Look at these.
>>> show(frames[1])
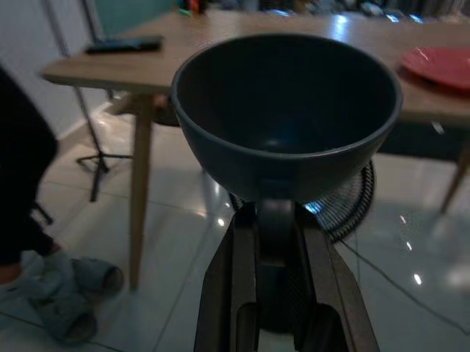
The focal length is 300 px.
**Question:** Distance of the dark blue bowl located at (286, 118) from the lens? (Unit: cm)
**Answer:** 16.0cm

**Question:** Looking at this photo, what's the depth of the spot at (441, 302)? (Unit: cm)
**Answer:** 90.8cm

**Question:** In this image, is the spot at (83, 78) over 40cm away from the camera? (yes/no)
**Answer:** Yes

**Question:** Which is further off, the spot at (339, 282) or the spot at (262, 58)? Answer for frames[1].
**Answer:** The spot at (262, 58)

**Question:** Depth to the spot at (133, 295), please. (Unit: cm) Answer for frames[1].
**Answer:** 90.6cm

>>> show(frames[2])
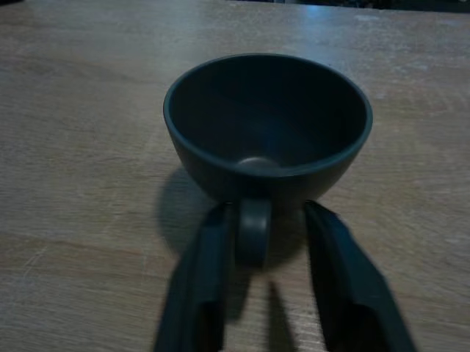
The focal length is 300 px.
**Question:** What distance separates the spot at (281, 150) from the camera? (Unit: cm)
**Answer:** 17.9cm

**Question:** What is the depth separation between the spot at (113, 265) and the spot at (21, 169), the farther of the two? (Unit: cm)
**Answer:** 5.2cm

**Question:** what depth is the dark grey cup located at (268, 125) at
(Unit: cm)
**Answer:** 17.8cm

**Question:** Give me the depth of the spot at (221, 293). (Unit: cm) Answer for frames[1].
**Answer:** 6.8cm

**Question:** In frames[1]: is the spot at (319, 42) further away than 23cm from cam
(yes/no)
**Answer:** No

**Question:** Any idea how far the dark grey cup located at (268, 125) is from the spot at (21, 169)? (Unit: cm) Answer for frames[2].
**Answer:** 16.6cm

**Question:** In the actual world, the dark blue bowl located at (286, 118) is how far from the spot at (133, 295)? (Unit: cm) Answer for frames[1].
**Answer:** 91.4cm

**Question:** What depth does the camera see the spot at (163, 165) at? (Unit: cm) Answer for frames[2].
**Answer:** 20.0cm

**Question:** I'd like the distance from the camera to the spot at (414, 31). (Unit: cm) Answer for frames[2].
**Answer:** 38.1cm

